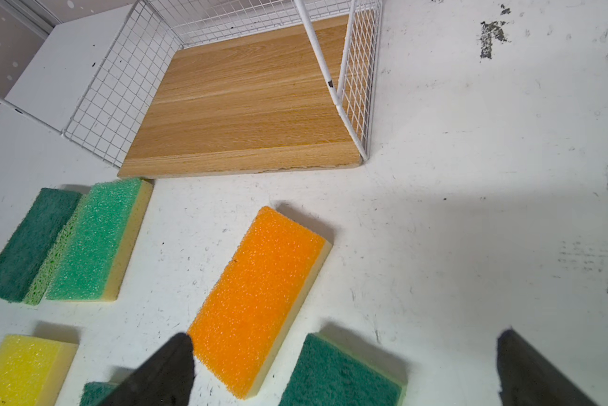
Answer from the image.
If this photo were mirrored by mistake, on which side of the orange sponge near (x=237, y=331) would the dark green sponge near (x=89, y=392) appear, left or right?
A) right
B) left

A

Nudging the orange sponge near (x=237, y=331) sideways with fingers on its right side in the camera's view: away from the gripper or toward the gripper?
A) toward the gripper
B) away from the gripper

B

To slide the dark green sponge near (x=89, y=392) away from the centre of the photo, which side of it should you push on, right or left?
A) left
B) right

B

